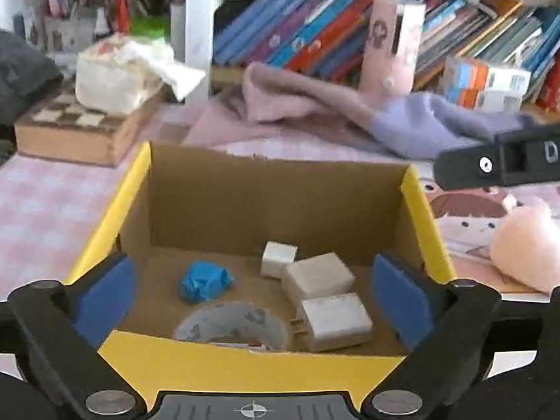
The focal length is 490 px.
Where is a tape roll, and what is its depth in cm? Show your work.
Position in the image: (232, 323)
Opposite edges: (184, 319), (287, 328)
Span in pixels = √((287 − 184)² + (328 − 319)²) = 103 px
Actual span ≈ 7.6 cm
Depth = focal length × actual span ÷ span in pixels = 490 × 7.6 ÷ 103 = 36.2 cm
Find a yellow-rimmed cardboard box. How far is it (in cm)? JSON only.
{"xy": [278, 362], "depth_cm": 22.9}
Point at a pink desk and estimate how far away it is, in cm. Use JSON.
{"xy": [38, 194], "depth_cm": 52.5}
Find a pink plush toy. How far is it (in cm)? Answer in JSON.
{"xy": [538, 246], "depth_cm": 41.3}
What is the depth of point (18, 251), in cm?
43.4
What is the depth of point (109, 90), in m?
0.60
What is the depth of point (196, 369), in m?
0.23
